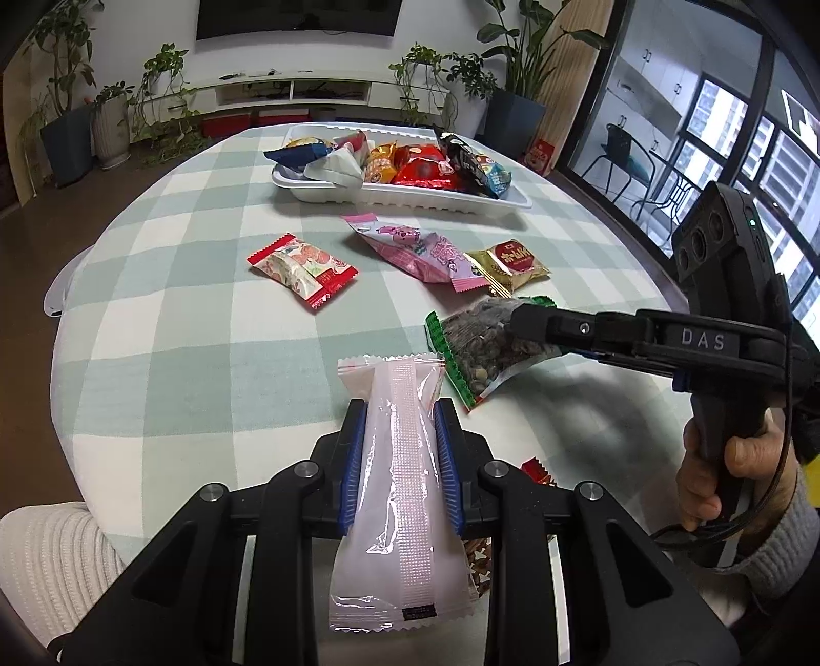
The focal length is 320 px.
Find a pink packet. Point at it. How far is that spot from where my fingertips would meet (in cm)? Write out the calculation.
Where the fingertips would meet: at (400, 411), depth ≈ 13.1 cm
Pink packet: at (425, 255), depth ≈ 24.3 cm
Ahead = object depth − fingertip depth = 24.3 − 13.1 = 11.2 cm
Right of the fingertips ≈ 2.0 cm
Down from the fingertips ≈ -9.3 cm
Total distance = √(ahead² + right² + down²) = √(11.2² + 2.0² + (-9.3)²) = 14.7 cm
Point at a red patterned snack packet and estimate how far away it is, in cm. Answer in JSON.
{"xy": [294, 262], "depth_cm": 21.5}
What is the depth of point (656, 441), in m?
0.19
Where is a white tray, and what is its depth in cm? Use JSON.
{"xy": [306, 190], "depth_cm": 28.0}
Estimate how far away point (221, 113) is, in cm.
157.0
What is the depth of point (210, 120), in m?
1.55
